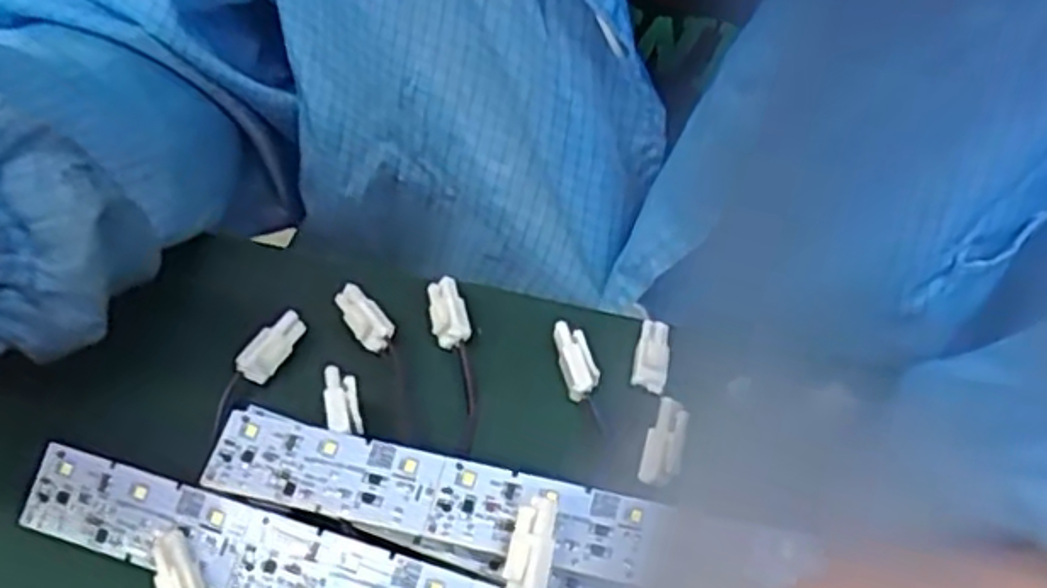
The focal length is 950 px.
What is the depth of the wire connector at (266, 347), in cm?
30.9
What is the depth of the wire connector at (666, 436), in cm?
27.8
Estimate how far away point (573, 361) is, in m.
0.309
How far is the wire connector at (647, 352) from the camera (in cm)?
31.3
